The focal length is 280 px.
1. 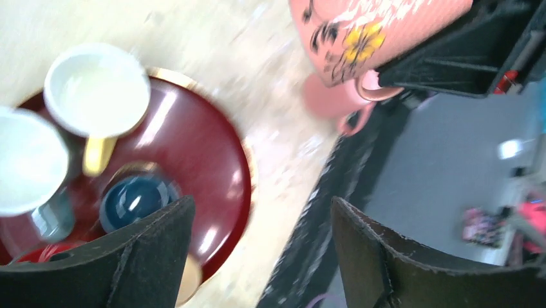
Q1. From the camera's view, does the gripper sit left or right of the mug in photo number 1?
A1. Right

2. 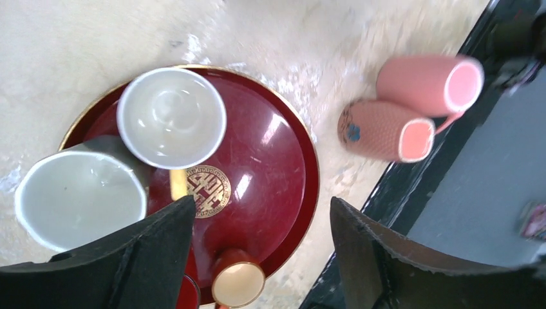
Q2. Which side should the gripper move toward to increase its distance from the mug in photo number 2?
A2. Left

